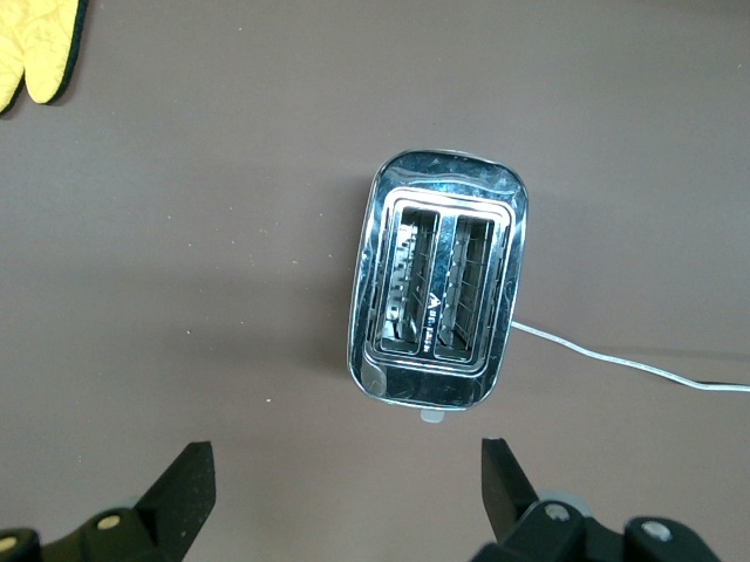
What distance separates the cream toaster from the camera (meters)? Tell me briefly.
Its depth is about 0.430 m.
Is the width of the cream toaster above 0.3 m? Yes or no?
No.
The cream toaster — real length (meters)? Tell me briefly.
About 0.243 m.
